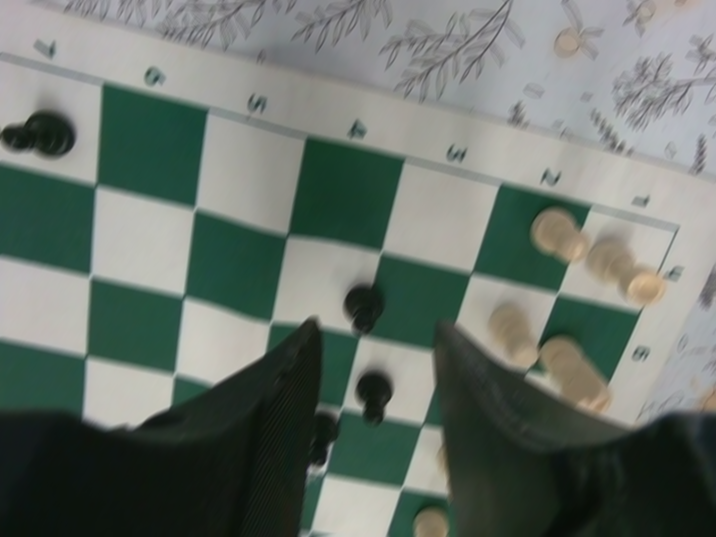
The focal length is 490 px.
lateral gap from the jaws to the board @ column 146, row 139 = 84mm to the left
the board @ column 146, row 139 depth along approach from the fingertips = 67mm
